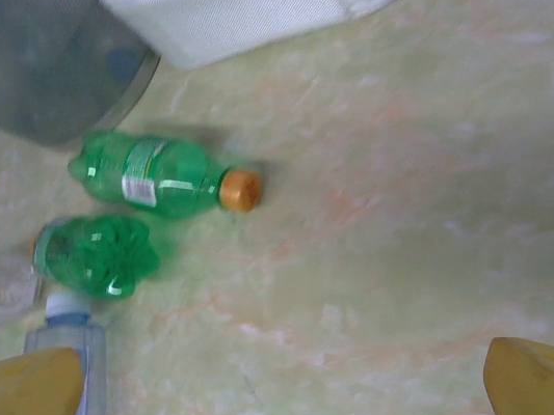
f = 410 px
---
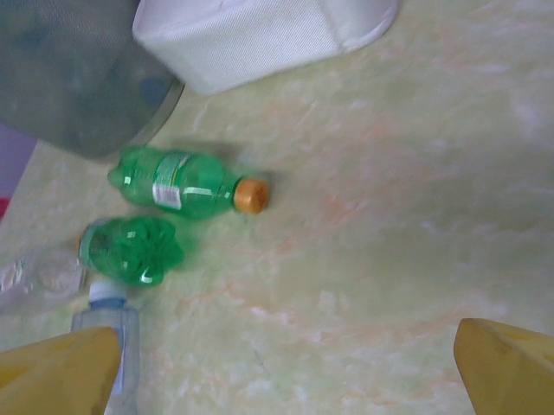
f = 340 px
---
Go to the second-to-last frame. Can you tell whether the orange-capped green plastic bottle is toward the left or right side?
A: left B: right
A: left
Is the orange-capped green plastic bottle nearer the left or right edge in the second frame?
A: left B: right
A: left
